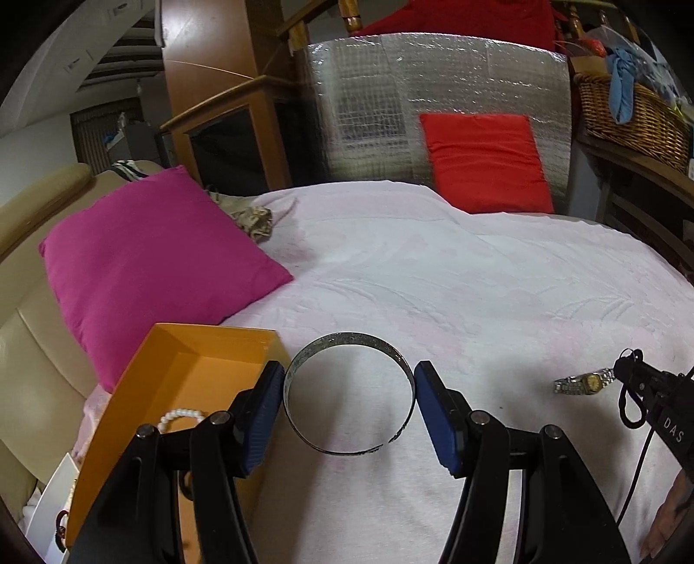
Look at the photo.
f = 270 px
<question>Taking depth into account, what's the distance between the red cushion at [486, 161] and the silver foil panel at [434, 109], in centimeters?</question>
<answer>26.8</answer>
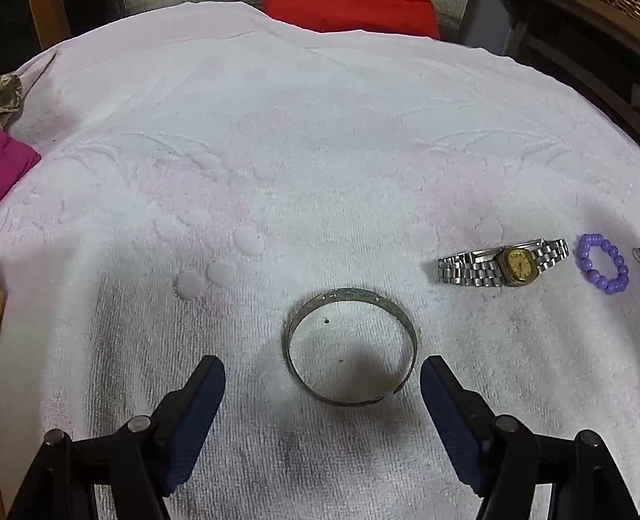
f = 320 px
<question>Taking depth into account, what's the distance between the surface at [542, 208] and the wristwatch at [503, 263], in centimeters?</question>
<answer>7.8</answer>
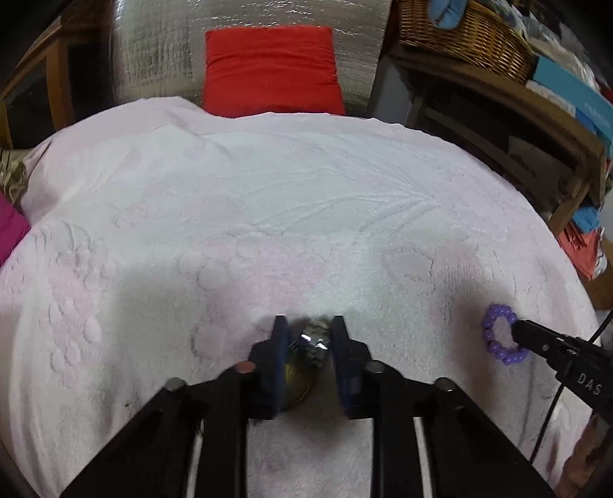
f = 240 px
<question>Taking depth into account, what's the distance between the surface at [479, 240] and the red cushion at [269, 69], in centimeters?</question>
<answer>62.2</answer>
